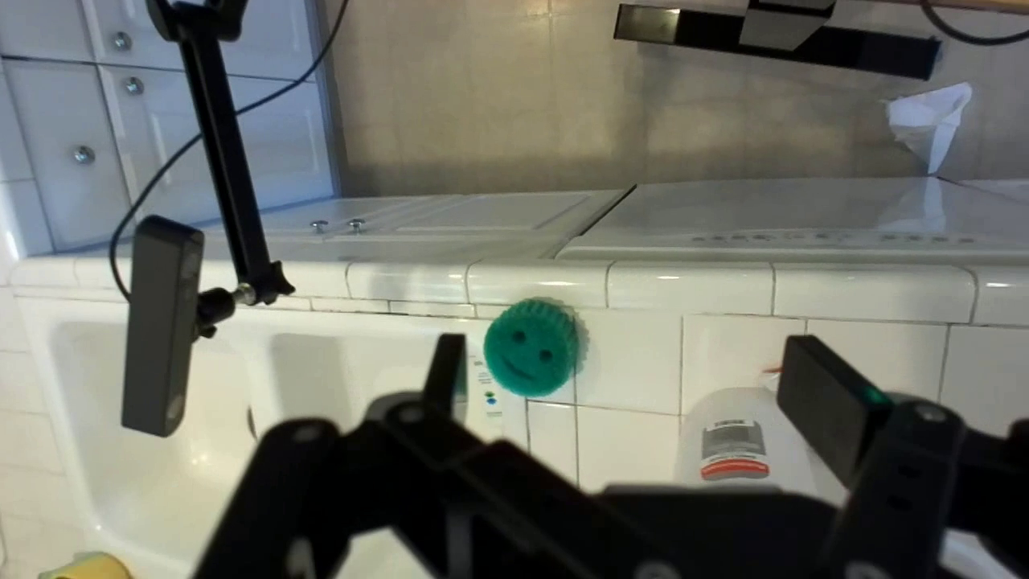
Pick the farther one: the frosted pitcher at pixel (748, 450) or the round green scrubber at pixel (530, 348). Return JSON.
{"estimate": "round green scrubber"}
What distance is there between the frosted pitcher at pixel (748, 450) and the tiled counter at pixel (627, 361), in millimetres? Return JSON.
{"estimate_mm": 173}
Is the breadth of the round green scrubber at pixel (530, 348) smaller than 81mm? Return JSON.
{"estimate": false}
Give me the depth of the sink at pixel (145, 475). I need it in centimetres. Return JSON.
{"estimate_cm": 114.8}
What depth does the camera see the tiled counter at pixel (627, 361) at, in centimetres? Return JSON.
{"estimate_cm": 62.5}
